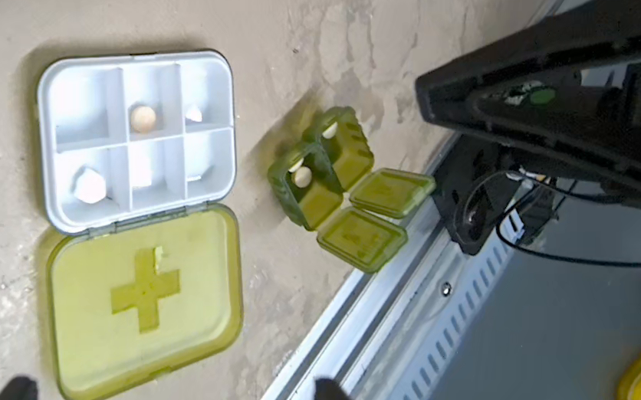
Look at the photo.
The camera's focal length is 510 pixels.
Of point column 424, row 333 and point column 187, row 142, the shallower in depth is point column 187, row 142.
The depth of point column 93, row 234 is two hundred nine millimetres.
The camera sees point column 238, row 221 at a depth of two hundred sixty-three millimetres.
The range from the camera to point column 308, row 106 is two hundred ninety-three millimetres.
